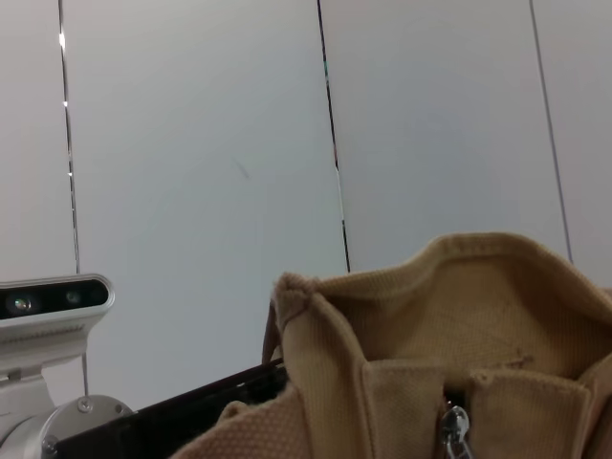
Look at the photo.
Question: I want to know how far the point at (361, 218) is from the camera.
(1) 88.1 cm
(2) 170.9 cm
(3) 45.4 cm
(4) 331.4 cm
Answer: (1) 88.1 cm

Question: Tell me the distance from the viewpoint to the grey panelled wall at (192, 143).
(1) 154.5 cm
(2) 534.6 cm
(3) 287.4 cm
(4) 83.0 cm
Answer: (4) 83.0 cm

Question: What is the depth value of the point at (283, 134)?
(1) 88.9 cm
(2) 43.1 cm
(3) 20.9 cm
Answer: (1) 88.9 cm

Question: From the camera's point of view, which is nearer: the point at (45, 59) or the point at (327, 149)?
(1) the point at (45, 59)
(2) the point at (327, 149)
Answer: (1) the point at (45, 59)

Question: If I'm looking through this camera, how far away is the point at (387, 173)?
(1) 168.2 cm
(2) 83.2 cm
Answer: (2) 83.2 cm

Question: What's the camera's distance to the point at (215, 98)?
(1) 85.1 cm
(2) 60.3 cm
(3) 120.2 cm
Answer: (1) 85.1 cm

Question: Can you tell how far the point at (440, 24) is from the camera?
(1) 31.2 cm
(2) 47.6 cm
(3) 110.5 cm
(4) 72.5 cm
Answer: (4) 72.5 cm

